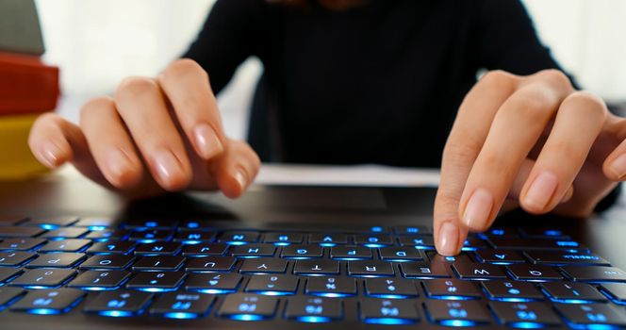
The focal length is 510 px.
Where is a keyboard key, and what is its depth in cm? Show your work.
Position in the image: (535, 244)
Opposite edges: (489, 242), (586, 248)
Apparent size = √((586 - 489)² + (248 - 242)²) = 97 px
True size ≈ 3.6 cm
Distance = focal length · true size / apparent size = 510 · 3.6 / 97 = 18.9 cm
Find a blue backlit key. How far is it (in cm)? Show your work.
Position in the image: (49, 301)
Opposite edges: (10, 307), (84, 295)
Apparent size = √((84 - 10)² + (307 - 295)²) = 75 px
True size ≈ 2.1 cm
Distance = focal length · true size / apparent size = 510 · 2.1 / 75 = 14.3 cm
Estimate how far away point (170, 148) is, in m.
0.217
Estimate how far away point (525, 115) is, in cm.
20.8
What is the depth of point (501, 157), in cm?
19.6
